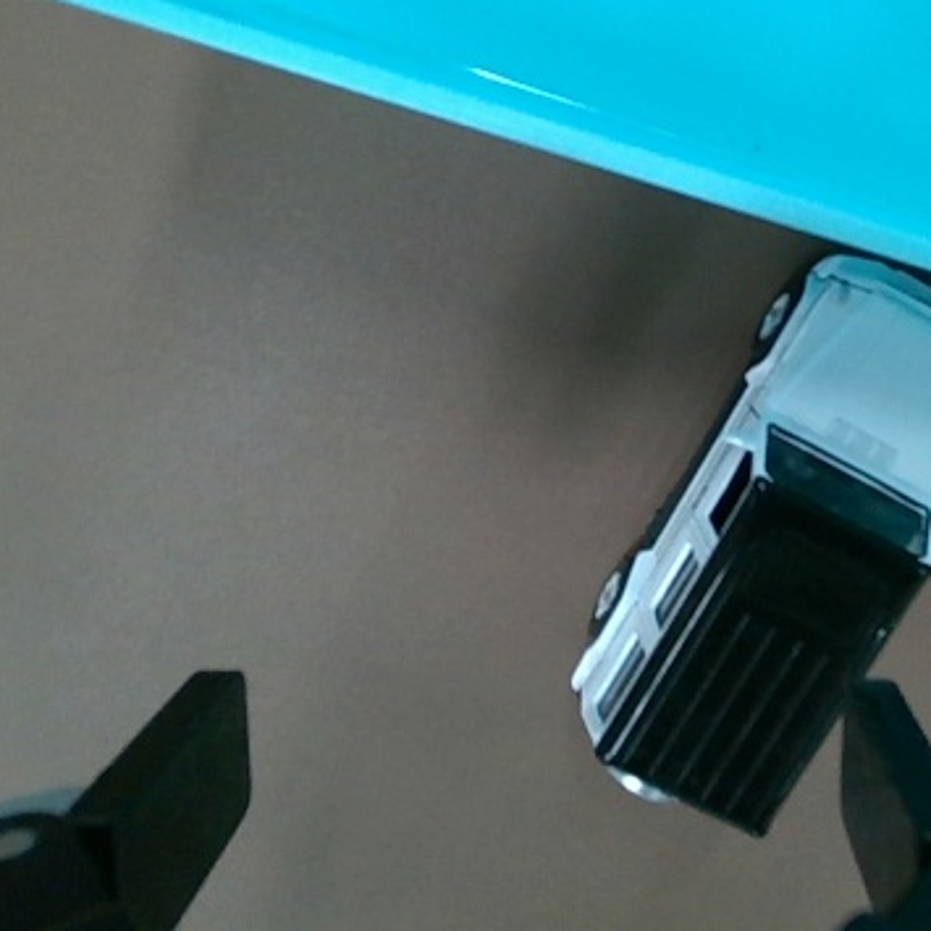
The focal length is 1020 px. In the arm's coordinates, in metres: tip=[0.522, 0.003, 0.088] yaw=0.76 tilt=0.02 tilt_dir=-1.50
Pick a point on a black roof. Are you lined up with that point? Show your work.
Black roof: pixel (795, 586)
Going straight down, the gripper lands at: (579, 514)
Gap right in the image ≈ 0.046 m
Gap up in the image ≈ 0.003 m
Image right, in the arm's axes = (cos(yaw), sin(yaw)) = (cos(0.76), sin(0.76)) = (0.725, 0.689)
Image up, in the arm's axes = (-sin(yaw), cos(yaw)) = (-0.689, 0.725)
Move = gap right × image right + gap up × image up = 0.046 × (0.725, 0.689) + 0.003 × (-0.689, 0.725) = (0.031, 0.034) m
Goal = tip + move = (0.522, 0.003) + (0.031, 0.034) = (0.553, 0.037) m
Length of the move = √(0.031² + 0.034²) = 0.046 m
Lined up (within 0.02 m)? 0.046 ≥ 0.02, so no
